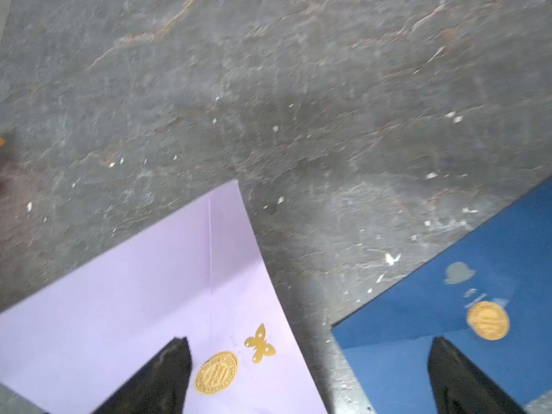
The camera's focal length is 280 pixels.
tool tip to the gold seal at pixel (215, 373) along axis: 40 mm
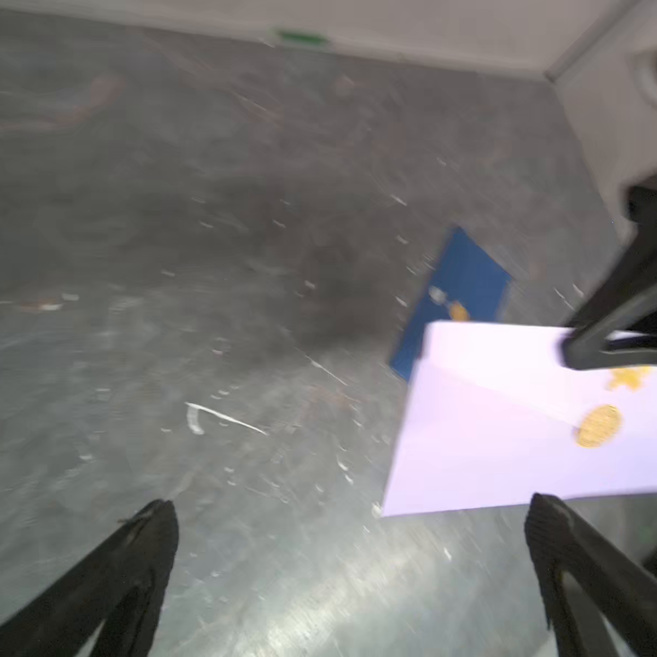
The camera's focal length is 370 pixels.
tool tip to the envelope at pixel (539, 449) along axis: 79 mm
